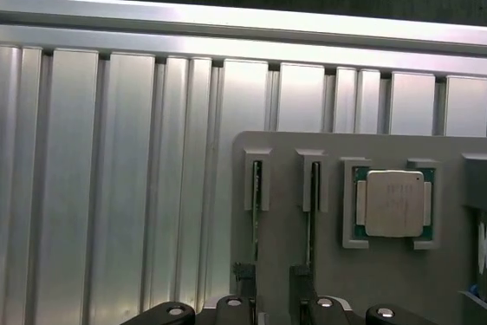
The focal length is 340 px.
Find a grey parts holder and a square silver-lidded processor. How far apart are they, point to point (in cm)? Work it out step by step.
Grey parts holder: at (418, 275), depth ~ 23.3 cm
Square silver-lidded processor: at (393, 191), depth ~ 22.0 cm
Difference across the image ~ 6.4 cm
Depth difference = 23.3 - 22.0 = 1.3 cm
Distance = sqrt(difference across the image**2 + depth difference**2) = sqrt(6.4**2 + 1.3**2) = 6.5 cm
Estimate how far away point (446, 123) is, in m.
0.241
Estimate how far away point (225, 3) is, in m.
1.081
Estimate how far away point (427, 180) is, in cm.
22.3
